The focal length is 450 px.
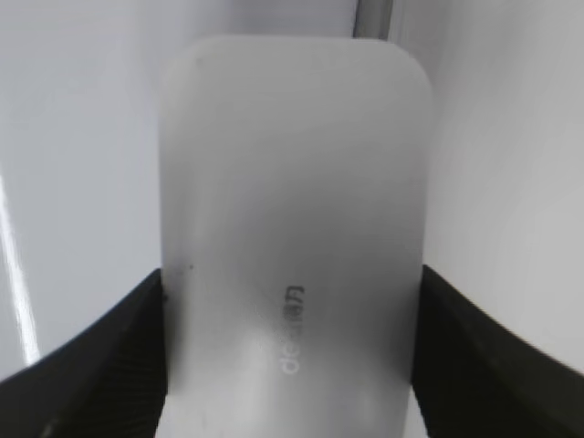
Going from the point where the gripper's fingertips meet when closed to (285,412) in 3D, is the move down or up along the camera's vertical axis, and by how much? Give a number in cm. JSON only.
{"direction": "down", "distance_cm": 2.5}

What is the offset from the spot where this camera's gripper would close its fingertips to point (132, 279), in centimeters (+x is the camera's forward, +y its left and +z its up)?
(9.4, 7.6, -1.2)

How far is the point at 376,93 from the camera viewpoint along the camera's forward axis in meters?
0.099

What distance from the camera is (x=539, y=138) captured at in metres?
0.196

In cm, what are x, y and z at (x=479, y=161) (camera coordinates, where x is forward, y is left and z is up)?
(20.0, -8.2, 1.8)

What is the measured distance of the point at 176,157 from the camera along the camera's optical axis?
101mm

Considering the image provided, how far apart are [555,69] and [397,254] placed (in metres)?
0.135

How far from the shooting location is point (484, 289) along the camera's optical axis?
0.221 meters

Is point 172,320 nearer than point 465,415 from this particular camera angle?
No

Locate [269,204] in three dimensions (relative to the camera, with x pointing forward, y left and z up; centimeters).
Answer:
(10.2, 0.6, -0.1)

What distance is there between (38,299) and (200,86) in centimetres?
17.5

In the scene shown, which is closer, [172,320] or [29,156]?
[172,320]

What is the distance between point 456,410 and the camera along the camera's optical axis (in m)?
0.085

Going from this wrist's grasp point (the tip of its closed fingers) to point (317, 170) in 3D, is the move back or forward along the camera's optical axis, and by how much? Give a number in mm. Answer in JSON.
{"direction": "back", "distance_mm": 20}

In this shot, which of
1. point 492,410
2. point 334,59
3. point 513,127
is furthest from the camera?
point 513,127

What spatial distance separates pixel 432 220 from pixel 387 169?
0.384 feet

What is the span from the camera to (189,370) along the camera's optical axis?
10.8 centimetres

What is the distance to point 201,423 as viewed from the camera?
0.109 m

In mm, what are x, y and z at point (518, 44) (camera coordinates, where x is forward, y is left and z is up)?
(184, -91, 64)

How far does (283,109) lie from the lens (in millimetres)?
98

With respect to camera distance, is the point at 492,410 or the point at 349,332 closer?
the point at 492,410

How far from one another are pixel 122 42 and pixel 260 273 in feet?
0.417

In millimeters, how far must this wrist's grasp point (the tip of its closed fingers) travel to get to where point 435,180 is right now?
110

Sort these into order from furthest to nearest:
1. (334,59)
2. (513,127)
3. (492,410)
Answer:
(513,127) → (334,59) → (492,410)

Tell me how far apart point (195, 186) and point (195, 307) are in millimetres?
28

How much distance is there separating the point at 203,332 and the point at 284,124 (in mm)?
52

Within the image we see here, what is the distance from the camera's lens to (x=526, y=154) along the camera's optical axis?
0.651 ft
